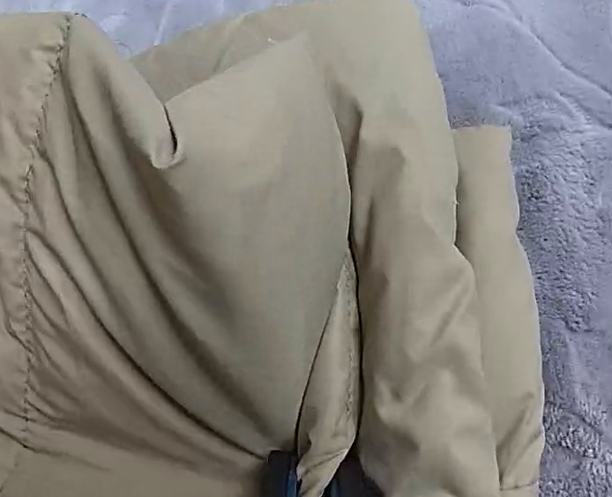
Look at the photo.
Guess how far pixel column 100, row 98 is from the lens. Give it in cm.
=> It's 11.9 centimeters away.
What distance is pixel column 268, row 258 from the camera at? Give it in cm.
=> Estimated at 10.8 centimeters.
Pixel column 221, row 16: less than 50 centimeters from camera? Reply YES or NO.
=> YES
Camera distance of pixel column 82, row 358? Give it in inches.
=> 4.8 inches.
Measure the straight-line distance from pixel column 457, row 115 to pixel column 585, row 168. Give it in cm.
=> roughly 4.0 centimeters
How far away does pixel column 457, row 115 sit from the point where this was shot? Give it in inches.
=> Approximately 6.0 inches.
